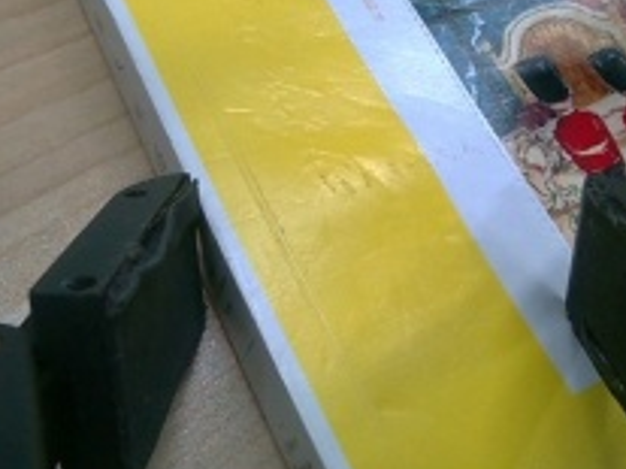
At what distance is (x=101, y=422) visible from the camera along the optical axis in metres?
0.070

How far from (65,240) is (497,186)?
0.245 feet

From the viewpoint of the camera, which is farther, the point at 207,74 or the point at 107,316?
the point at 207,74

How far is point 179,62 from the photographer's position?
11.4cm

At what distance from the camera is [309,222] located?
10.5cm

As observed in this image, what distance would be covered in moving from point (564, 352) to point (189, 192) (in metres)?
0.064

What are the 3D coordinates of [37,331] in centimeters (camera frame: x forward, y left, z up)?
(6.8, 2.8, -1.0)

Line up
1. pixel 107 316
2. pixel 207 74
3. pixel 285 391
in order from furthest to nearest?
1. pixel 207 74
2. pixel 285 391
3. pixel 107 316

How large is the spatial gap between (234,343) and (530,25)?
8.9 centimetres

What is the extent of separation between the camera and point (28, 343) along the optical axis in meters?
0.068

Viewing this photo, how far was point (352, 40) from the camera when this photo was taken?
12.5cm

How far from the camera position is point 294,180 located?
108 mm

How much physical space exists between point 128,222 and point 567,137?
84 mm

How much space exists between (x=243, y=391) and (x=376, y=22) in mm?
74

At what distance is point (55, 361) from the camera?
2.70 inches

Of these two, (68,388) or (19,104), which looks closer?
(68,388)

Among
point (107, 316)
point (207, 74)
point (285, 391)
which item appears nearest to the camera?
point (107, 316)

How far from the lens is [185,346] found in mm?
97

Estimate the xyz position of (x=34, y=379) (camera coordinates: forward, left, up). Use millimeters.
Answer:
(63, 26, -14)

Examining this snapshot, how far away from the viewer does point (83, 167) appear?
11.7 cm

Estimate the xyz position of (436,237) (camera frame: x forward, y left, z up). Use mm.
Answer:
(108, -21, 0)

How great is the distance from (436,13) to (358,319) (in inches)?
2.74
